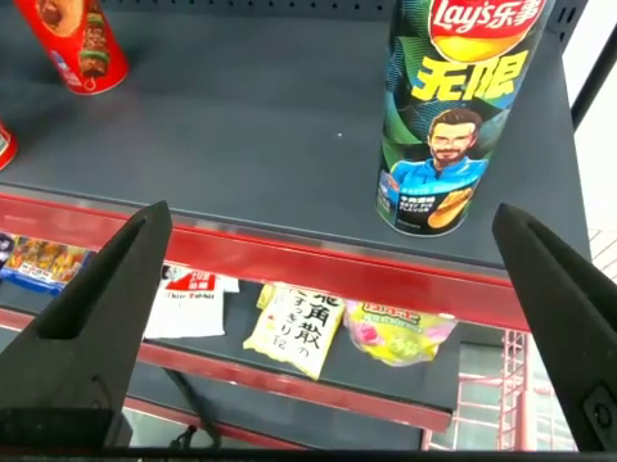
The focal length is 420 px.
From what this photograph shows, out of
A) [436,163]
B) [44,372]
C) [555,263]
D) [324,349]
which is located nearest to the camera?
[44,372]

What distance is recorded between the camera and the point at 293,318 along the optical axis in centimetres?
69.5

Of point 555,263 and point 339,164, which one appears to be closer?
point 555,263

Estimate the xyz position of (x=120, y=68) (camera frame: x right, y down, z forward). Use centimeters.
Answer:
(-19.6, -16.9, 43.9)

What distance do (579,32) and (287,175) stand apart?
539 millimetres

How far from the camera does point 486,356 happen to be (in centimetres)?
114.7

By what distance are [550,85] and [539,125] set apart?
0.195 feet

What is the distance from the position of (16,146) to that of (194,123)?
0.553ft

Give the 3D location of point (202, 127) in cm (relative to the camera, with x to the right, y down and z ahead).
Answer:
(-9.8, -9.5, 39.1)

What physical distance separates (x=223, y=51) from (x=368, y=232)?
28.8 cm

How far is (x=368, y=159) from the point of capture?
1.148 feet

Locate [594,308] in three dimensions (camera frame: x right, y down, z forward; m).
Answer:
(0.055, 0.015, 0.084)

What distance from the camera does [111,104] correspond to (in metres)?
0.43

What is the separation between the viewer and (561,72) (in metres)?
0.40

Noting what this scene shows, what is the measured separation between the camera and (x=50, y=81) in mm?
465

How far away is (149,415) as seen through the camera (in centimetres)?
107.9

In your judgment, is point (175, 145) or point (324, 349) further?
point (324, 349)

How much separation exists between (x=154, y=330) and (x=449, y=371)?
0.48 m

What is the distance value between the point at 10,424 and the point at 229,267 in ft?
0.89

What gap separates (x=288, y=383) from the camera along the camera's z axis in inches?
26.78

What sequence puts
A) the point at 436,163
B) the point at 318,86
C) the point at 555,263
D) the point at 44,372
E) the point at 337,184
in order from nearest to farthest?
the point at 44,372 → the point at 555,263 → the point at 436,163 → the point at 337,184 → the point at 318,86

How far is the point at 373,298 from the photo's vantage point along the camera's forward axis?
31.3 cm

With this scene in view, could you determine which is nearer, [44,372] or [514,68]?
[44,372]
